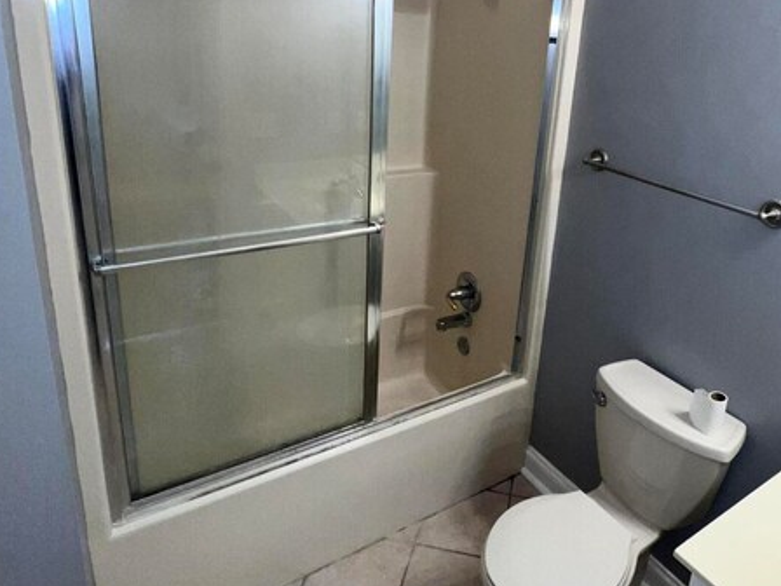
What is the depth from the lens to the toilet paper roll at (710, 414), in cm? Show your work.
Edges: (706, 389), (706, 433)
True span across the line of sight ≈ 10.2 cm
Span in the image = 433 - 389 = 44 px
Focal length ≈ 600 px
Distance = focal length × true span / span in the image = 600 × 10.2 / 44 = 139.1 cm
